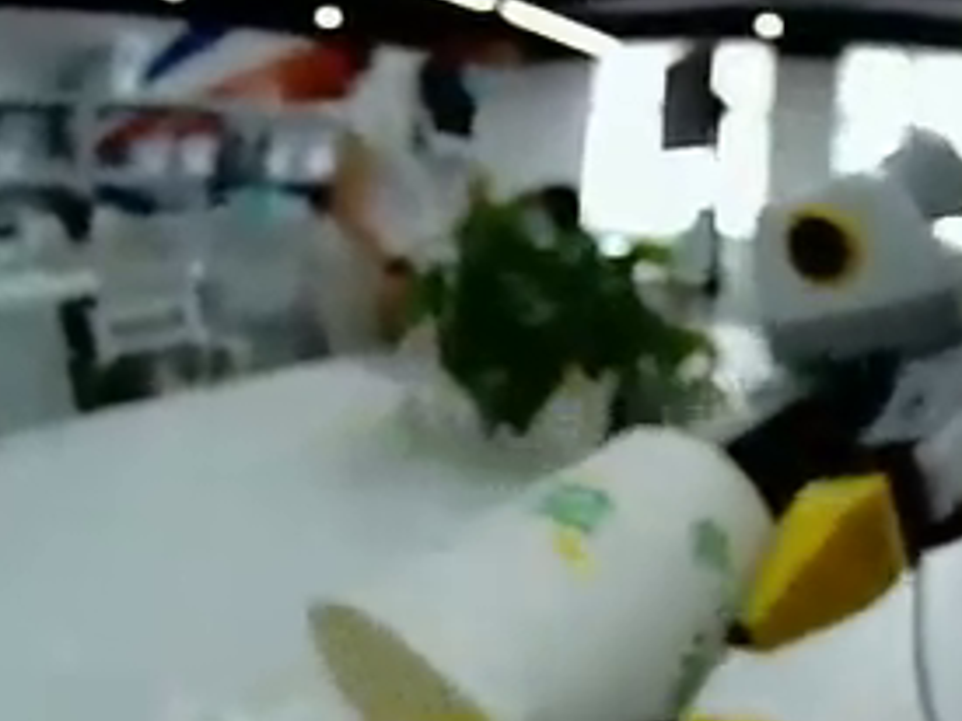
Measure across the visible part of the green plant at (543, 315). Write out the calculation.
True size ~ 32.0 cm
Opposite edges: (411, 315), (666, 315)
Size in the image = 666 - 411 = 255 px
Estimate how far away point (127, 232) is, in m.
2.48
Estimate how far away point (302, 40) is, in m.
5.01
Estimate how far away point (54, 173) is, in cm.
374.0
